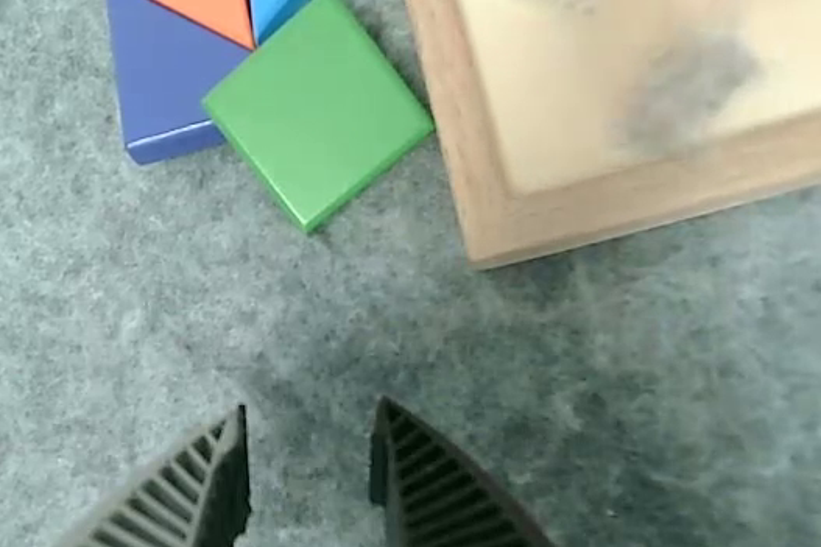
Which way should a wrist camera swing, right or left, to re-center its view from the green square to the blue triangle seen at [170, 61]? left
Suppose the robot wants the blue triangle dead centre in its view. Should it rotate the camera right or left? left
